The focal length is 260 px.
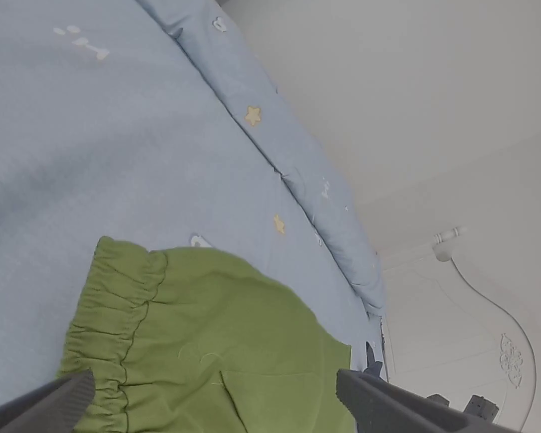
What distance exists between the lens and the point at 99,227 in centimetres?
12.6

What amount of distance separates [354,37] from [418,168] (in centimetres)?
95.3

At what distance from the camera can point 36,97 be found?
0.111m

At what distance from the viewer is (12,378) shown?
0.057 m

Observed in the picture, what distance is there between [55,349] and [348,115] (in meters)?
1.662

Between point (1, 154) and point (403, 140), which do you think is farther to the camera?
point (403, 140)

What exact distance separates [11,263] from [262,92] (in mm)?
458

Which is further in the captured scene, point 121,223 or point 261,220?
point 261,220

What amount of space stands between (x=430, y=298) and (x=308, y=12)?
1.479 meters

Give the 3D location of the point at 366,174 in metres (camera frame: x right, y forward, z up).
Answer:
(0.657, 1.787, 0.289)

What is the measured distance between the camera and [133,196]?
0.523 ft

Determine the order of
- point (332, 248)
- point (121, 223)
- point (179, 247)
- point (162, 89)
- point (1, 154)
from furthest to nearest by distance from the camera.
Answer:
point (332, 248) → point (162, 89) → point (179, 247) → point (121, 223) → point (1, 154)

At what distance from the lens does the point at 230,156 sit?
333 millimetres

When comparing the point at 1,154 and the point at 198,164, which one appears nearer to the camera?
the point at 1,154

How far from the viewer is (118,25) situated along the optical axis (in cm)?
21.9

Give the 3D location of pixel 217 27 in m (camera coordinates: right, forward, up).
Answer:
(-0.076, 0.390, 0.325)

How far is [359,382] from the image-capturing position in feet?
0.278

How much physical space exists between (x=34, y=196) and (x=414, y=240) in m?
1.642

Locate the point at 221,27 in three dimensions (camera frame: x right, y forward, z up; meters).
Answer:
(-0.070, 0.402, 0.332)

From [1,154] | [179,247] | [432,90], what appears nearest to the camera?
[1,154]

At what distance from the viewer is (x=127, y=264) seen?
0.123 meters

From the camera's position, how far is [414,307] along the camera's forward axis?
117.6 centimetres

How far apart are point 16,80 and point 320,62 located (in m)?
1.466
